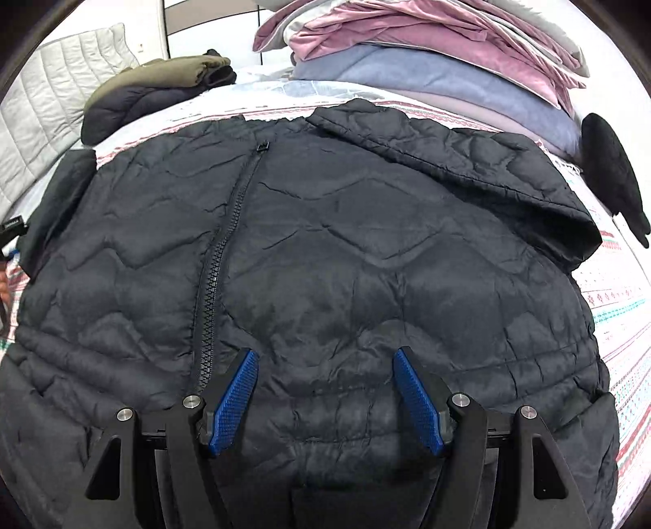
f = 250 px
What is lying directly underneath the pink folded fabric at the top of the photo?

A blue-grey folded fabric

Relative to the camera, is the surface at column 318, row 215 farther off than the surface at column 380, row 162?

Nope

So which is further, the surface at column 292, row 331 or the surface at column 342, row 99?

The surface at column 342, row 99

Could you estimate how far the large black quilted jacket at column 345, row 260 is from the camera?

14 centimeters

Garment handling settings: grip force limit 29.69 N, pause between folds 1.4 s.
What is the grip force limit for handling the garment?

The grip force limit is 29.69 N.

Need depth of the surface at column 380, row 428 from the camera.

9 centimeters

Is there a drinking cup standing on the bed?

No

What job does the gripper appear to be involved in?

Folding or handling clothes

